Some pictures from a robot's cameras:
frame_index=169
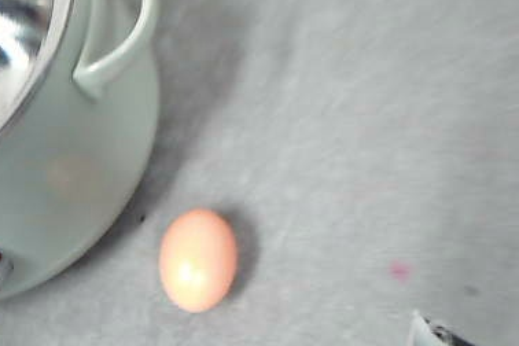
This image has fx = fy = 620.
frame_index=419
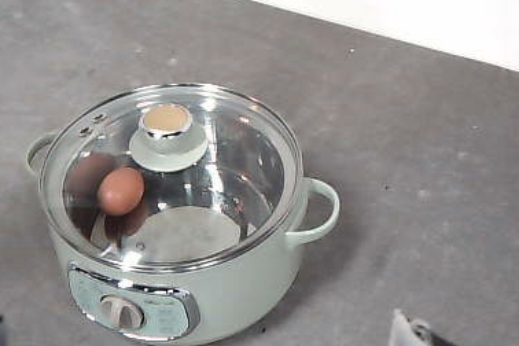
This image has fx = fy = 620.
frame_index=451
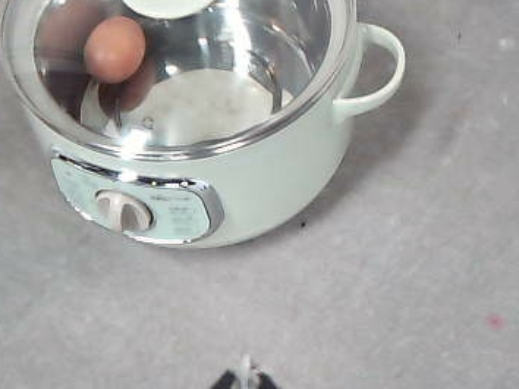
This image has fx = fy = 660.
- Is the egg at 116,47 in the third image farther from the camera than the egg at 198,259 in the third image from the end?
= yes
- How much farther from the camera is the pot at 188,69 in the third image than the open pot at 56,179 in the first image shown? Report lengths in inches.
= 9.3
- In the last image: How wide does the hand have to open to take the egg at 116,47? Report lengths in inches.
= 2.1
